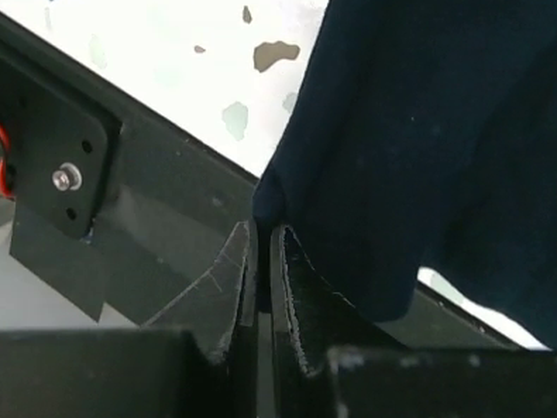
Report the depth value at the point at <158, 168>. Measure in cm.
Roughly 24.2 cm.
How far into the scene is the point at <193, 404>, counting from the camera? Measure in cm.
Roughly 4.2 cm.
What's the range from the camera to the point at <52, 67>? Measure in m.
Roughly 0.246 m.
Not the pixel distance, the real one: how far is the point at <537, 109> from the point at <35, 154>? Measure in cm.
Roughly 21.6 cm.
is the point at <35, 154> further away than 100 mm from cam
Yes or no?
Yes.
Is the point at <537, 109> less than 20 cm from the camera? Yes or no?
Yes.
